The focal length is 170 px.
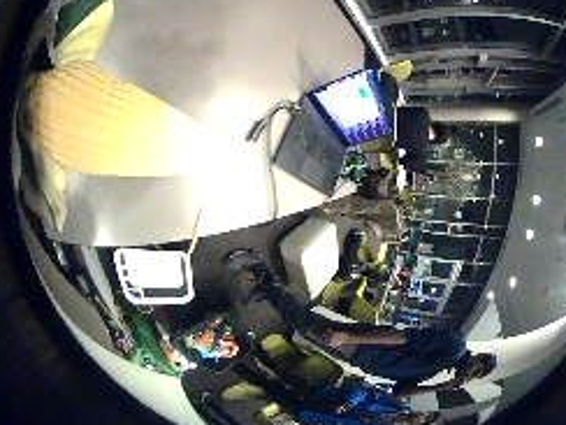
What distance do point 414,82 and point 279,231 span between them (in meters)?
4.114

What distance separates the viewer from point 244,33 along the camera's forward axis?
26.9cm

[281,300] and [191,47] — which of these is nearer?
[191,47]

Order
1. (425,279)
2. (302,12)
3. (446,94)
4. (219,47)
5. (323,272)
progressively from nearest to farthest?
(219,47) → (302,12) → (323,272) → (446,94) → (425,279)

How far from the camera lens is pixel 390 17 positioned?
3.096 ft

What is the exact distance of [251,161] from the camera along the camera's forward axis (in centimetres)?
42.5

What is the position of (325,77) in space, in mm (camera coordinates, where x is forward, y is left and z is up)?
(503, -144, 495)

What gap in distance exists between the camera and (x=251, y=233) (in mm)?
1352

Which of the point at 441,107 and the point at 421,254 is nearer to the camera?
the point at 441,107

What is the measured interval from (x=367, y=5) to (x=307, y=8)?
2.223 meters

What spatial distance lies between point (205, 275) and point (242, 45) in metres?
1.255

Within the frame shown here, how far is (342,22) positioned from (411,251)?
20.545 ft

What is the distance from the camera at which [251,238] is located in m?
1.364

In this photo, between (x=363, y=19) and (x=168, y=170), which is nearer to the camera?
(x=168, y=170)

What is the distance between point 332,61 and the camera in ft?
1.624

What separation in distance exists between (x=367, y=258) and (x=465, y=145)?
473.3 cm

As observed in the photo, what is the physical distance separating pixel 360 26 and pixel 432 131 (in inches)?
63.96

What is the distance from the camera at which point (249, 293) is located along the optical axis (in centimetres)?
145.6

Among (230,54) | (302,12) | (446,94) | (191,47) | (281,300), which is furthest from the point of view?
(446,94)

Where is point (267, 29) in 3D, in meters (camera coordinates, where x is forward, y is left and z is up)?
(0.293, 0.075, 0.460)

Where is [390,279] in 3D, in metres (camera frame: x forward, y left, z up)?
(2.525, -1.611, -1.217)

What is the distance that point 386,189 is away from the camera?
4.187ft

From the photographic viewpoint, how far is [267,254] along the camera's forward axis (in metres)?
1.529
